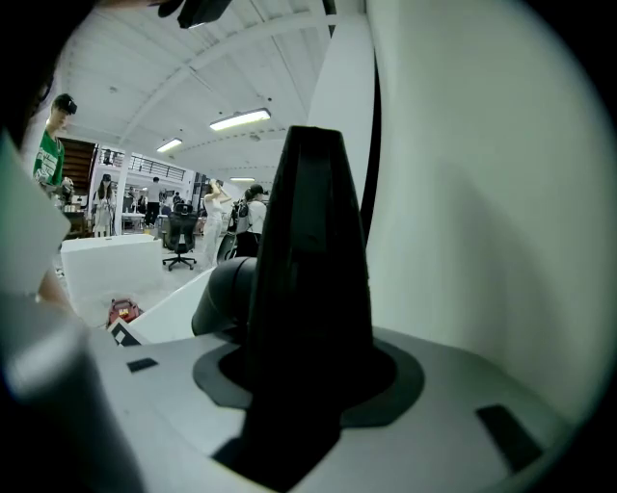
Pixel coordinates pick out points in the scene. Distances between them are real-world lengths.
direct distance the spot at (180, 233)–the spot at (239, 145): 2.82 metres
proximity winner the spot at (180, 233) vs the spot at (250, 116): the spot at (250, 116)
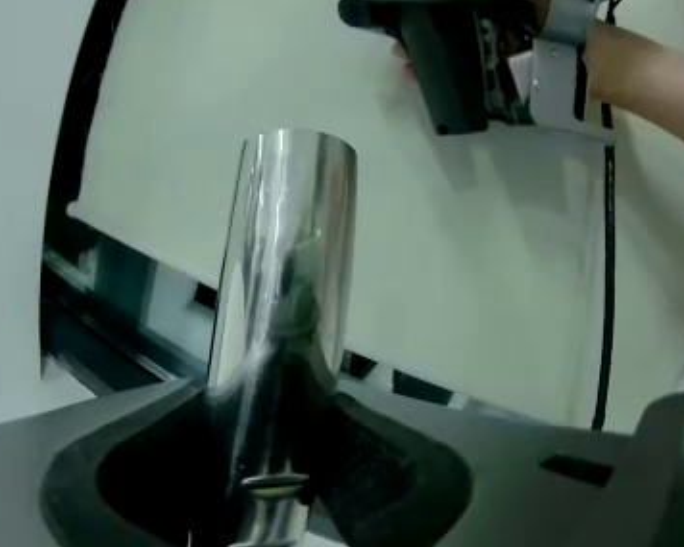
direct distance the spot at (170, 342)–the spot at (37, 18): 0.61 metres
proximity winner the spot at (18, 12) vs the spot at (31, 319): the spot at (18, 12)
